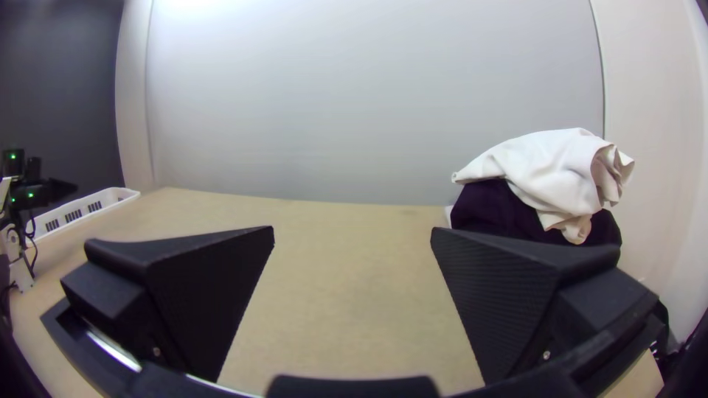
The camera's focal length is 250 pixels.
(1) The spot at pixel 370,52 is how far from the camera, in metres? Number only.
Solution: 0.624
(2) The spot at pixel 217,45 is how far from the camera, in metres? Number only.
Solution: 0.748
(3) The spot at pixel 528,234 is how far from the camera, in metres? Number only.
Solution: 0.283
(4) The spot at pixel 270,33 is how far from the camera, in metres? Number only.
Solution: 0.684
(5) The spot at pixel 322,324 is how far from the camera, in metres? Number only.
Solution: 0.232
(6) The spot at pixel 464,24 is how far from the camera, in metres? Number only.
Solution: 0.537
